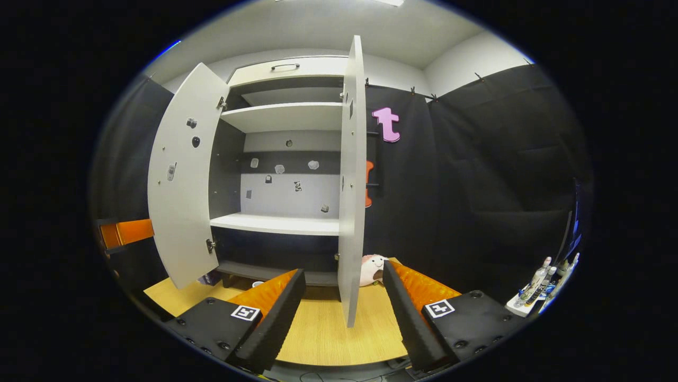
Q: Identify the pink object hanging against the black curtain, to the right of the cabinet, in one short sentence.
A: It is a pink letter "t".
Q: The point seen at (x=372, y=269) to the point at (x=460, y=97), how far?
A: roughly 136.5 cm
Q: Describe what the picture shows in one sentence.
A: A fisheye view shows a white cabinet with its two doors swung open above a light wooden surface, with black and orange gripper fingers in the foreground and black curtains behind.
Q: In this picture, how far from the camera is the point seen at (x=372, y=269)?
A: roughly 68.6 cm
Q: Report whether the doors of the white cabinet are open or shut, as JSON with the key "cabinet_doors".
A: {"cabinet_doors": "open"}
